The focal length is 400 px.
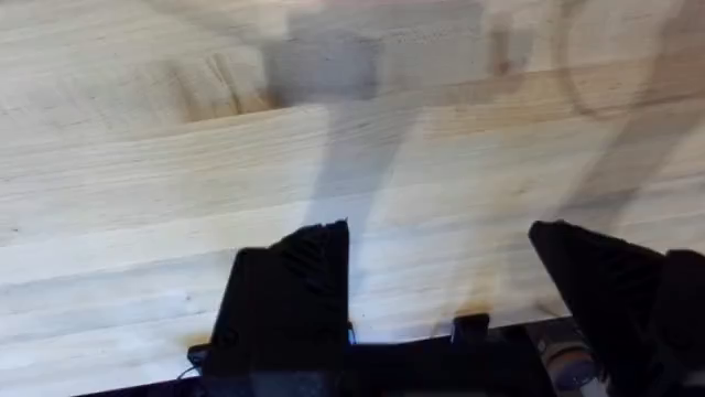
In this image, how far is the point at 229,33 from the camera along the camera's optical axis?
0.261m

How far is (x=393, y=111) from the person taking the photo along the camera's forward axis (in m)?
0.310

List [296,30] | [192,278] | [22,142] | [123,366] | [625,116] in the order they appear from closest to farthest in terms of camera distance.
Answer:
[296,30], [22,142], [625,116], [192,278], [123,366]

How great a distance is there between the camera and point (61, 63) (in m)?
0.261

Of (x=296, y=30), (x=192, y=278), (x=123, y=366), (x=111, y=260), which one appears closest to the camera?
(x=296, y=30)

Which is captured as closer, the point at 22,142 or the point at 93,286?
the point at 22,142

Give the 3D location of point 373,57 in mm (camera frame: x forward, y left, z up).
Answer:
(281, -17, 101)

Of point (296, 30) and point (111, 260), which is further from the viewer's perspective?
point (111, 260)

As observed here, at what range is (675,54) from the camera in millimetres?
304

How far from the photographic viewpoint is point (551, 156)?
1.166ft

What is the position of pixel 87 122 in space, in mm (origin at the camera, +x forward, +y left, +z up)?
(289, 189, 57)

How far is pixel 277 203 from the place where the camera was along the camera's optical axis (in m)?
0.356

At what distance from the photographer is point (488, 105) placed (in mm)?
315

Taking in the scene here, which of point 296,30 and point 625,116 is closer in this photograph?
point 296,30

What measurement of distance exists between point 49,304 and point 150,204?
183mm

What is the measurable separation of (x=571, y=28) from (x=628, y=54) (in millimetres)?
57

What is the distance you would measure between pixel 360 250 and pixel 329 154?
0.401 ft

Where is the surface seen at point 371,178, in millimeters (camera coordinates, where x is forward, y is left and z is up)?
(349, -20, 21)

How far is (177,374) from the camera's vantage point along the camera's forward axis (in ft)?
1.717

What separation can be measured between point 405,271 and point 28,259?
363mm

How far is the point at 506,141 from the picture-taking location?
0.340 metres

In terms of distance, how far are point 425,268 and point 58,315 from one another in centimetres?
39.2
